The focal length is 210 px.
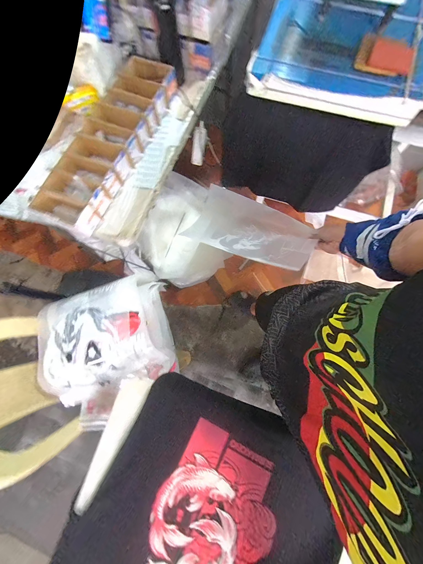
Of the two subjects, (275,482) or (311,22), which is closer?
(275,482)

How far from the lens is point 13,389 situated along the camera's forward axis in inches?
25.79

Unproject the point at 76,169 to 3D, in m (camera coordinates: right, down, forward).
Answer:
(-0.410, -0.342, 0.640)

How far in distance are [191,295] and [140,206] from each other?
80.2 cm

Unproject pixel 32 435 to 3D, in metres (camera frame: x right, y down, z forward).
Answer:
(-1.065, 0.914, 1.259)

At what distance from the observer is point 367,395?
0.637 ft

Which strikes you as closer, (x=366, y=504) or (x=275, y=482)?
(x=366, y=504)

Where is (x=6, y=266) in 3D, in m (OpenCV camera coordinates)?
(-1.469, -0.108, 1.517)

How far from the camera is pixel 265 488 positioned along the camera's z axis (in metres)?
0.474

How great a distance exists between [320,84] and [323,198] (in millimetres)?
424

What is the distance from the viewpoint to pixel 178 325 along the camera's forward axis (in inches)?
53.00

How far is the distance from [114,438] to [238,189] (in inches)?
39.26

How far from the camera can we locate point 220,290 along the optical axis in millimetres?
1389

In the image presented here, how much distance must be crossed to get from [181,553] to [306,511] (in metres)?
0.282

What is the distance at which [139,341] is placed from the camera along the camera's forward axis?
645 mm

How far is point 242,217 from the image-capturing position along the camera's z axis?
0.792 meters

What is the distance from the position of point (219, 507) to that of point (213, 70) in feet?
4.428

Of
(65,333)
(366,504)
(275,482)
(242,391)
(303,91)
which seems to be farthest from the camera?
(242,391)

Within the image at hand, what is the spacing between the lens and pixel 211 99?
146.6cm

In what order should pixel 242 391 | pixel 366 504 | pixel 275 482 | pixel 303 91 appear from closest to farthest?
pixel 366 504, pixel 275 482, pixel 303 91, pixel 242 391

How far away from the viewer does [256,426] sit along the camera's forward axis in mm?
526

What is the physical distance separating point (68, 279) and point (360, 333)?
188.1 centimetres
